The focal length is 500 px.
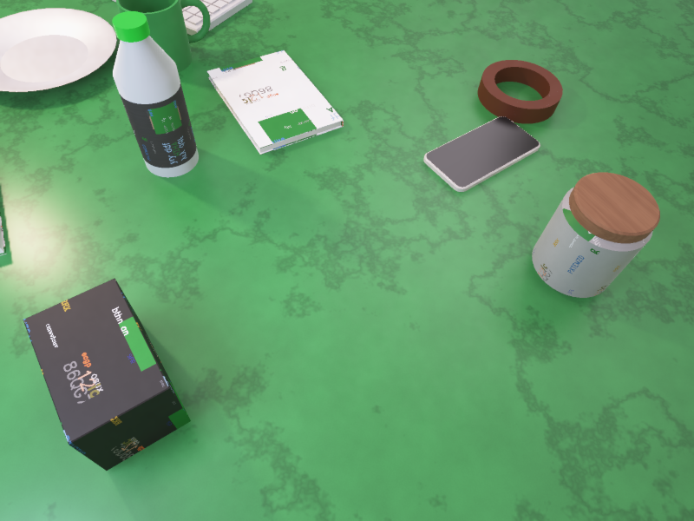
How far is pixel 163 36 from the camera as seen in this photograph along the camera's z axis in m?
0.645

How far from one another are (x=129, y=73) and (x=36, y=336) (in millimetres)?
257

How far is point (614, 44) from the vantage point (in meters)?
0.798

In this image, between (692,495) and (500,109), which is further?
(500,109)

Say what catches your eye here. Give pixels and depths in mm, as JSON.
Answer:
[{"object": "plate", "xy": [51, 48], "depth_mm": 703}, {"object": "box", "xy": [104, 375], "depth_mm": 360}, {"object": "bottle", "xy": [153, 98], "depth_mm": 493}]

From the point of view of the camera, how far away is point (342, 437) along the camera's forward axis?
420mm

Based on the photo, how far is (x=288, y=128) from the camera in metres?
0.623

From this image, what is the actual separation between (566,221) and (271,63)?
457mm

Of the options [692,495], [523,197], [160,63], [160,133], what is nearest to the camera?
[692,495]

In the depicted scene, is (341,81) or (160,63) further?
(341,81)

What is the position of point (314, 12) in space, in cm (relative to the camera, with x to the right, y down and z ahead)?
(-5.2, -39.9, 80.4)

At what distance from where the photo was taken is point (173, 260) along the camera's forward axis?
51.3cm

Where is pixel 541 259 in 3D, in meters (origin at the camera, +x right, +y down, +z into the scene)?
(0.199, -0.001, 0.510)

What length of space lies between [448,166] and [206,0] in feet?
1.569

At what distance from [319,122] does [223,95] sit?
136 mm

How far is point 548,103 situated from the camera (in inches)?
26.00

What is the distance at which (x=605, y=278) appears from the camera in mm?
479

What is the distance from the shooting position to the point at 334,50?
74.5cm
